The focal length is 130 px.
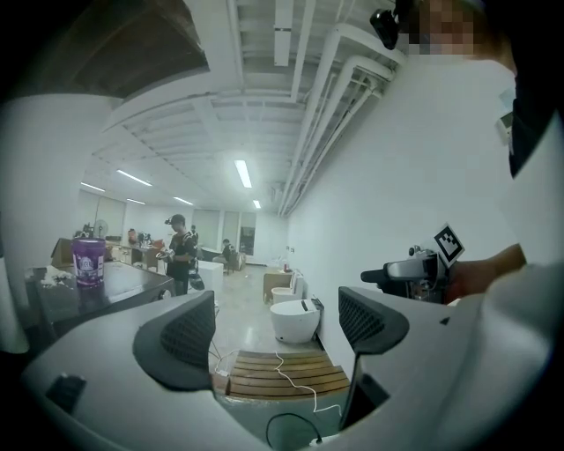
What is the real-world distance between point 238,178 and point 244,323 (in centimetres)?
316.5

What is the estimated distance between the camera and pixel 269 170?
2777 millimetres

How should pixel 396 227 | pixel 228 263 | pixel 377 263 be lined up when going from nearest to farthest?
pixel 396 227 < pixel 377 263 < pixel 228 263

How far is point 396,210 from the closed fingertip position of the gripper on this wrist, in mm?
918

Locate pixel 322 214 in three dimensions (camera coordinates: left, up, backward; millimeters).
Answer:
(-674, 178, -1920)

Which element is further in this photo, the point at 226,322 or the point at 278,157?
the point at 278,157

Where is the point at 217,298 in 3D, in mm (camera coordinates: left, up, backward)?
(1309, -1560, -2534)

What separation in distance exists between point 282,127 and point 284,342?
2.882 metres

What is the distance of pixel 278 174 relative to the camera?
116.32 inches

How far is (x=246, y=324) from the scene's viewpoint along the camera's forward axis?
177.2cm

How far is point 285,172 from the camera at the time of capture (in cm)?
279.5

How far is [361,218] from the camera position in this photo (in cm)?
102.1

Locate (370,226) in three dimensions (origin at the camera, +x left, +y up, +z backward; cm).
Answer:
(-71.5, -0.3, -90.4)

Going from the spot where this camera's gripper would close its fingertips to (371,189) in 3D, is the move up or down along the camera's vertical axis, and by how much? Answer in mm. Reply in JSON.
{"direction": "up", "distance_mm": 342}

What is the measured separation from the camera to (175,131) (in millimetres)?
1508

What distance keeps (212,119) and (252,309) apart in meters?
3.102

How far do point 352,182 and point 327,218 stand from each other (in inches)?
25.90

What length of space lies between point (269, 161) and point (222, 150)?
0.920 metres

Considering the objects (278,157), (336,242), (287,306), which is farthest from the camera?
(278,157)

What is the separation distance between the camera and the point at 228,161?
2167mm

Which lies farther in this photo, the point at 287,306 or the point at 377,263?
the point at 287,306

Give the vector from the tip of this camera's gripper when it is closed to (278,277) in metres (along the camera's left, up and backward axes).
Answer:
(-0.017, -1.040, -2.647)

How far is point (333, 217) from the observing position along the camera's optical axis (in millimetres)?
1565

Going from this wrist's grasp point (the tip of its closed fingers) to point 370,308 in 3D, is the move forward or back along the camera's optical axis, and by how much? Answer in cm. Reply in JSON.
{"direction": "back", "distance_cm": 6.0}

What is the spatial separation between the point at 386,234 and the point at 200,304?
1.011 m

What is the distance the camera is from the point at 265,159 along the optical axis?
7.815 feet

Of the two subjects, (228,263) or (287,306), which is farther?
(228,263)
